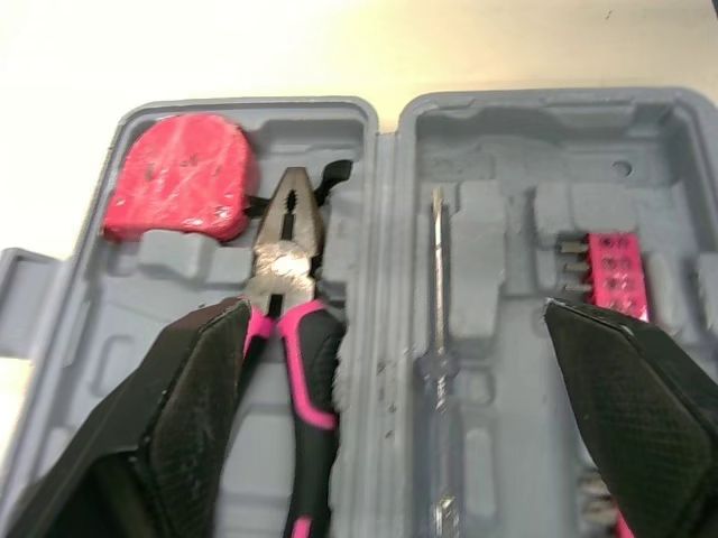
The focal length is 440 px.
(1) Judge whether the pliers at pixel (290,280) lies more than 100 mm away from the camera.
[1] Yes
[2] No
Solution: 1
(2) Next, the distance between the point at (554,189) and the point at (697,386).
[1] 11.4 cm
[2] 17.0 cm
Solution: 1
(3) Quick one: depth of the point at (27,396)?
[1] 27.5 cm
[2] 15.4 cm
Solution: 2
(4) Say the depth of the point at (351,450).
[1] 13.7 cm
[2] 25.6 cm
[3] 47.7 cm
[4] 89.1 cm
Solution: 1
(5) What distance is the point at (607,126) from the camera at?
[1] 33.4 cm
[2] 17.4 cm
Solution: 2
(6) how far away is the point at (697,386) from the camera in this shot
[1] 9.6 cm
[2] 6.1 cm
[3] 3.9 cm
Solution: 2
